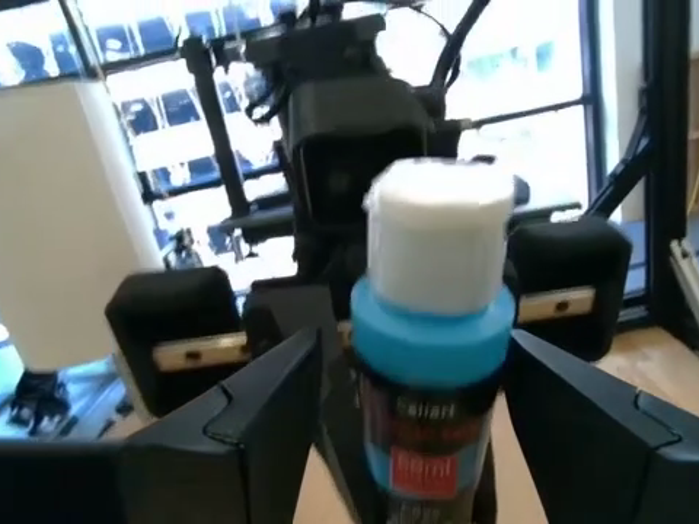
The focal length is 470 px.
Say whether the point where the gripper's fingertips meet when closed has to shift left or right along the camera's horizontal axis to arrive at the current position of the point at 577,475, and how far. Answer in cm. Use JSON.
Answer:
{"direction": "right", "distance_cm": 2.2}

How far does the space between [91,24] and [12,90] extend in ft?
10.037

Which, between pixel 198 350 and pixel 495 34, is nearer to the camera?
pixel 198 350

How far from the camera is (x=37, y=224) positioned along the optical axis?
422 millimetres

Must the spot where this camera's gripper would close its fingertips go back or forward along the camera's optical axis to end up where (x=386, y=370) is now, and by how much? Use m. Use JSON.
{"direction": "back", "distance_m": 0.020}

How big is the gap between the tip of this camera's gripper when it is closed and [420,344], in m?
0.027

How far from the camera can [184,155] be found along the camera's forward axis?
3.095m

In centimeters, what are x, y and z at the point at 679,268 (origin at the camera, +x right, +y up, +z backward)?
(38.7, -0.8, -53.5)

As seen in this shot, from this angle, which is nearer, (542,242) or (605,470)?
(605,470)

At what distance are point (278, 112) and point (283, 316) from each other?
0.109 meters

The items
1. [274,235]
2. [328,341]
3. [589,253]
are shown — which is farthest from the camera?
[274,235]

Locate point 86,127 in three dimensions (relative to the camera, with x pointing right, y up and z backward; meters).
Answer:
(-0.229, 0.117, -0.418)

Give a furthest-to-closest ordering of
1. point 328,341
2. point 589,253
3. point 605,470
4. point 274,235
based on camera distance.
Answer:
1. point 274,235
2. point 589,253
3. point 328,341
4. point 605,470

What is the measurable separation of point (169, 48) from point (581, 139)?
2731mm

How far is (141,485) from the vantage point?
0.126ft

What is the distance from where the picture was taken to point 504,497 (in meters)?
0.399

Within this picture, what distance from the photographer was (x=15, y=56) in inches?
113.94

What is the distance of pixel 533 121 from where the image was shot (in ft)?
10.345

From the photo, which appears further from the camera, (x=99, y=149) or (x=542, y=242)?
(x=99, y=149)

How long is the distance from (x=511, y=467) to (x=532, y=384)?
39.7cm

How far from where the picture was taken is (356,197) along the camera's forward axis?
0.173m

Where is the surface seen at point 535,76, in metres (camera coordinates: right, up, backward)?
(1.224, 1.223, -3.058)

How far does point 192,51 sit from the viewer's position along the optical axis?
100.8cm

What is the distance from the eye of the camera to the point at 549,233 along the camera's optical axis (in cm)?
17.4

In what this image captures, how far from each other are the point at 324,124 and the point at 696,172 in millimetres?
3649

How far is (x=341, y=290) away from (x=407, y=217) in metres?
0.104

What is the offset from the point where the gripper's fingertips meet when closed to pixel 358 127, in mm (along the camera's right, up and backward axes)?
(-11, 65, -48)
